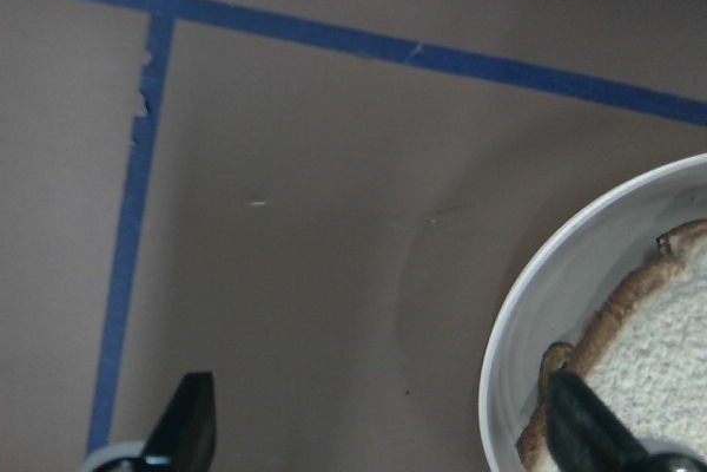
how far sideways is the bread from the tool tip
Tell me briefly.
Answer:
Something like 114 mm to the right.
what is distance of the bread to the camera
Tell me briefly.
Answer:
Maybe 225 mm.
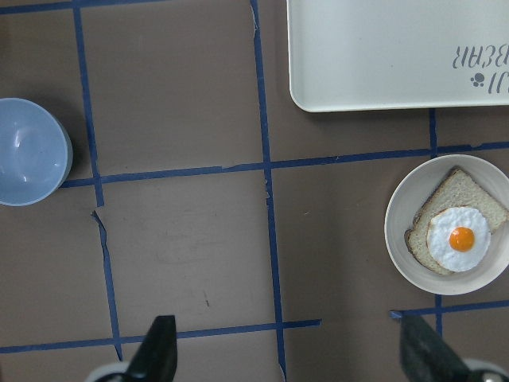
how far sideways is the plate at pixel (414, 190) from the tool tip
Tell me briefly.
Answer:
Something like 209 mm to the right.
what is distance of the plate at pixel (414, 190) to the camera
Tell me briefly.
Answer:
Maybe 524 mm.
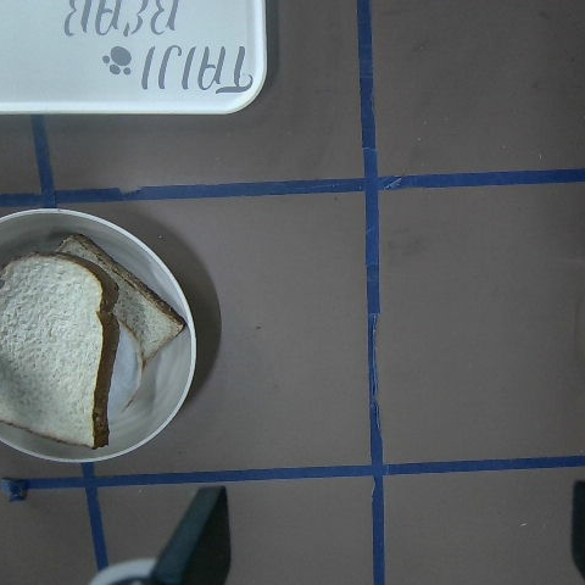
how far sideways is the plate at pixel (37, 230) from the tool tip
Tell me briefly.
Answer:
Something like 250 mm to the left.
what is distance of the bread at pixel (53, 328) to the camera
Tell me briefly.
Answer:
Maybe 408 mm.
